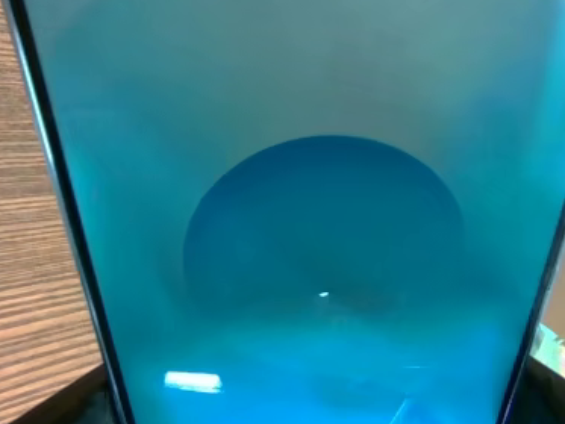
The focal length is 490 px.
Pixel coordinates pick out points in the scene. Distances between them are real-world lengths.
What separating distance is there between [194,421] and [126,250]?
35 mm

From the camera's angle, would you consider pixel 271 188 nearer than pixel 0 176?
Yes

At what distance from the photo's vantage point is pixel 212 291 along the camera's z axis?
7.5 centimetres

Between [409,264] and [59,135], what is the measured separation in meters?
0.051

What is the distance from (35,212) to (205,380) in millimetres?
154

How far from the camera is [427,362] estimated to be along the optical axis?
80 mm

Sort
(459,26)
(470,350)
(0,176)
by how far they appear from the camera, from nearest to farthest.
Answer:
(459,26), (470,350), (0,176)

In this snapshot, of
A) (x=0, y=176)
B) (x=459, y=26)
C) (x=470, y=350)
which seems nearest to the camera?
(x=459, y=26)

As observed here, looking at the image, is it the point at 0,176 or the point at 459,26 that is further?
the point at 0,176

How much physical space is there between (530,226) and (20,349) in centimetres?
24.4

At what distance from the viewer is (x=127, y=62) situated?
0.196ft

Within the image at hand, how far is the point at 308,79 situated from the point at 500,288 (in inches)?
1.71

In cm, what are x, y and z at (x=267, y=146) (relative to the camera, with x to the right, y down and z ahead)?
(-0.2, -0.9, 6.4)

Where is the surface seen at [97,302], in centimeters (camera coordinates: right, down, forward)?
(-2.7, 1.3, 7.6)

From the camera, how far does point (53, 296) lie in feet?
0.773

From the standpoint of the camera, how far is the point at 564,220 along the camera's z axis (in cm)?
6.8

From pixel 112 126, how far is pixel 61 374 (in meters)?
0.244

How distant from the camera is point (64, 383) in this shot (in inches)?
10.75

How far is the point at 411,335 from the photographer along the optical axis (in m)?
0.078

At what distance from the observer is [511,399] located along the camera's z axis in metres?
0.085

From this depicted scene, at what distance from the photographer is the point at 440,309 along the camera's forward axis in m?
0.076

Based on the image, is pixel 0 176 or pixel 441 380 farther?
pixel 0 176

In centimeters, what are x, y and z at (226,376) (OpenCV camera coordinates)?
(-0.9, 2.7, 8.3)
